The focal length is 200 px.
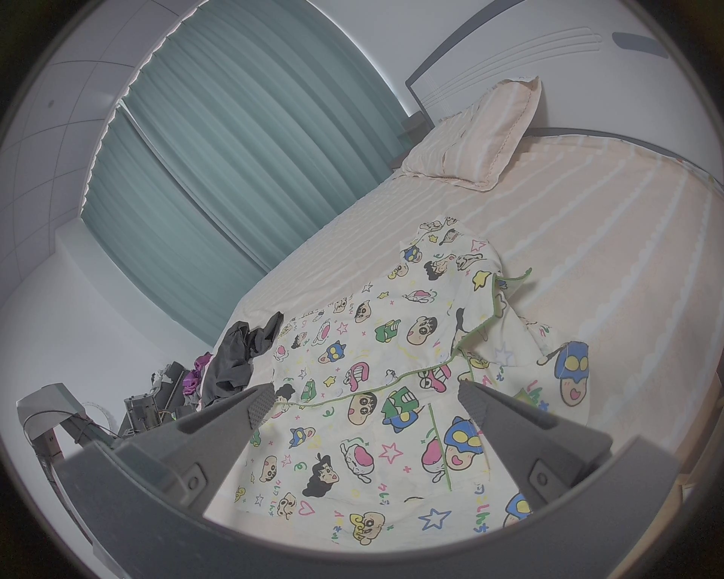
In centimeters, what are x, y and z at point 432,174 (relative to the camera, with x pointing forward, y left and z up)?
(62.0, -25.7, 41.8)

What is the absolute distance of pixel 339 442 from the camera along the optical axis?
0.708 ft

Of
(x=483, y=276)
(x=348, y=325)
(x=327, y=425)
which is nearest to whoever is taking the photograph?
(x=483, y=276)

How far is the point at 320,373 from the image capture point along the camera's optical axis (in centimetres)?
31.9

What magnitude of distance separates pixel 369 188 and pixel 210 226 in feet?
4.769

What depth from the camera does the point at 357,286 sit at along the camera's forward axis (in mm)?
460

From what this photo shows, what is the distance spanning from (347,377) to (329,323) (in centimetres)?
14.3

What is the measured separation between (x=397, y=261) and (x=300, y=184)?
135.0cm

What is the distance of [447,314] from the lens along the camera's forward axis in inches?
9.24

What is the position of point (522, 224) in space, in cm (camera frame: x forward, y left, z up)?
(26.5, -27.4, 11.2)

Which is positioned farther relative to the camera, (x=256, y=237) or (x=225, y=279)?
(x=225, y=279)

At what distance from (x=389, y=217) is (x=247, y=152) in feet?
4.524

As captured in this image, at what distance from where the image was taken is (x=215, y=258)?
1.604 meters

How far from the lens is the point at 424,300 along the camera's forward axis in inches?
11.18

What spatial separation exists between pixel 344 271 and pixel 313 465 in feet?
1.514

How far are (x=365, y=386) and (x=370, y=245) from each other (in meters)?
0.418

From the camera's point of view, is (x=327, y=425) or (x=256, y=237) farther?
(x=256, y=237)

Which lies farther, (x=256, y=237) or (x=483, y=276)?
(x=256, y=237)

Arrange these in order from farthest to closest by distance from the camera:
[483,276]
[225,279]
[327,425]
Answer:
[225,279] → [327,425] → [483,276]

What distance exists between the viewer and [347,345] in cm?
34.2

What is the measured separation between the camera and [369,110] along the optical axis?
1.160 metres

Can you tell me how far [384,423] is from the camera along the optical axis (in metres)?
0.204

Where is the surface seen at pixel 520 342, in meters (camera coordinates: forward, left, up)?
(0.142, -0.143, -0.047)
